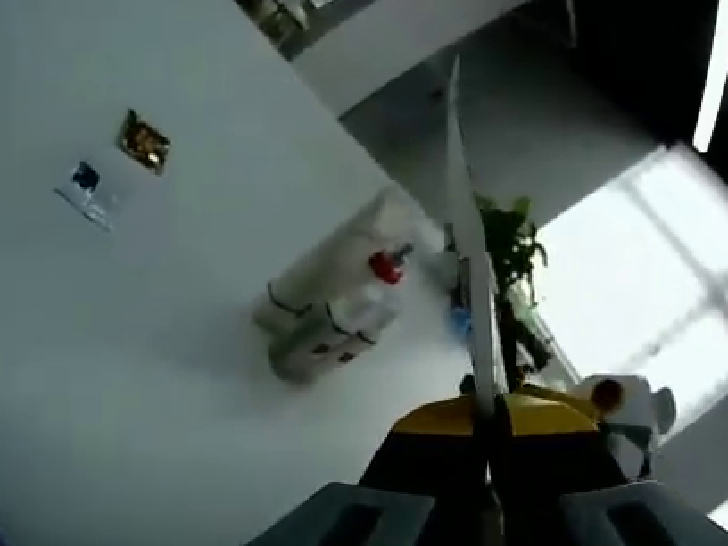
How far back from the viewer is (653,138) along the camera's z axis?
211.5 centimetres

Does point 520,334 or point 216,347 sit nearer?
point 216,347

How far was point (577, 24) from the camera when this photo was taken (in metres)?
2.418

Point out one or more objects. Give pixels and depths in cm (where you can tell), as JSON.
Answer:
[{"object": "thin flat packet", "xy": [463, 223]}, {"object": "white table", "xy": [88, 384]}, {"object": "potted plant", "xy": [511, 250], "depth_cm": 110.4}]

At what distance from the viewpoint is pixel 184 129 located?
40.2 cm

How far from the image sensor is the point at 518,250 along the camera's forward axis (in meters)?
1.105

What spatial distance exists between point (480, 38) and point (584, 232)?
2.316m

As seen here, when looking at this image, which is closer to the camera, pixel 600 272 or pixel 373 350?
pixel 373 350

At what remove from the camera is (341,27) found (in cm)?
230.8

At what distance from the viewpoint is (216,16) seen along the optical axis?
659 mm

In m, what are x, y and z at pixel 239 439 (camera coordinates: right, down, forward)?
(-0.099, 0.121, 0.251)

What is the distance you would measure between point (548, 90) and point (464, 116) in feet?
2.555

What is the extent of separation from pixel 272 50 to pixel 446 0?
2076 mm

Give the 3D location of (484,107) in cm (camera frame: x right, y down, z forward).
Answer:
(97.6, -141.3, 288.5)

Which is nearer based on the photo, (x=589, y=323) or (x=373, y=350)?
(x=373, y=350)

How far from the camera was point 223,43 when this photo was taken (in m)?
0.631

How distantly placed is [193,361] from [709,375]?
2.642 m

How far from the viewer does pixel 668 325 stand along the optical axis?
1.810 m
